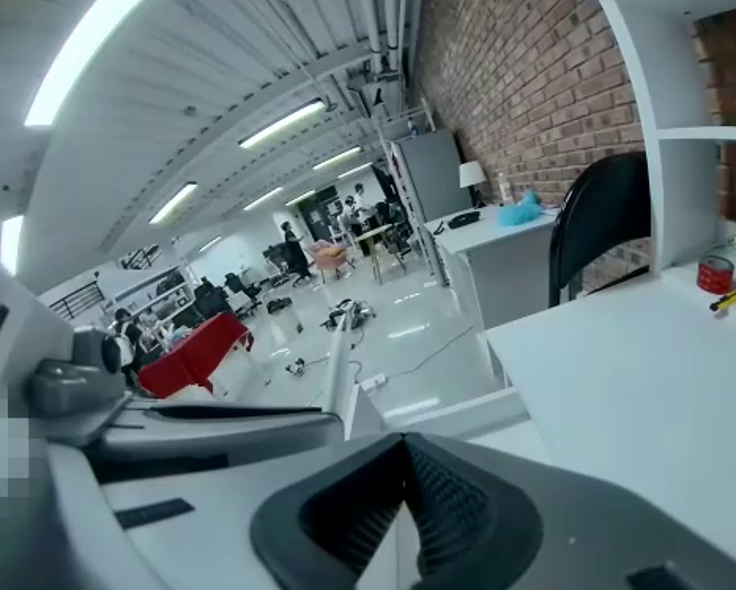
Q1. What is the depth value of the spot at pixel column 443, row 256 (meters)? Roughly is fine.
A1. approx. 1.79 m

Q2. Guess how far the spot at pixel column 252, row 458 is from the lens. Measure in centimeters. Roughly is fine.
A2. approx. 8 cm

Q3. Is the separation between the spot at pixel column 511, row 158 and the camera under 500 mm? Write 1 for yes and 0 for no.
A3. 0

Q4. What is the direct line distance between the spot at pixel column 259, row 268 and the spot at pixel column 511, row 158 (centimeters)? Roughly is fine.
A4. approx. 466 cm

